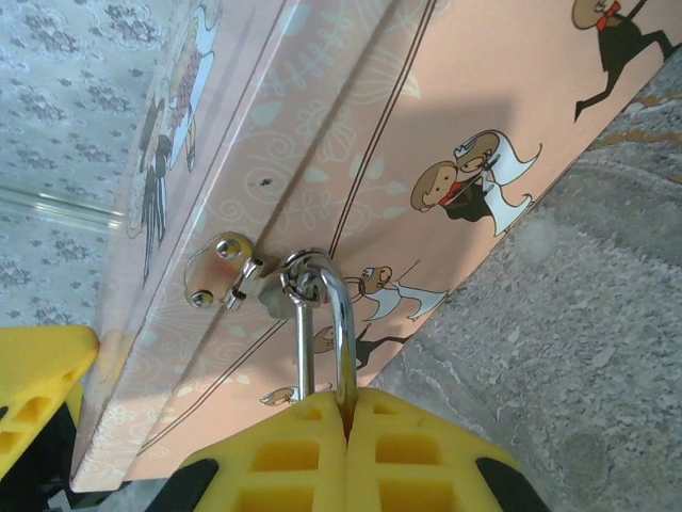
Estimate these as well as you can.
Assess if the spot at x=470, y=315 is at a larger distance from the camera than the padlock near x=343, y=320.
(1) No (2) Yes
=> 2
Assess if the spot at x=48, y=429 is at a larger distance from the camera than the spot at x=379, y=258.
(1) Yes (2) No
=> 1
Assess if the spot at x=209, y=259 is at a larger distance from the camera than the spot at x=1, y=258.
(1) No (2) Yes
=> 1
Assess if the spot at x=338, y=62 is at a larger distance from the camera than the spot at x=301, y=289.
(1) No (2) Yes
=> 1
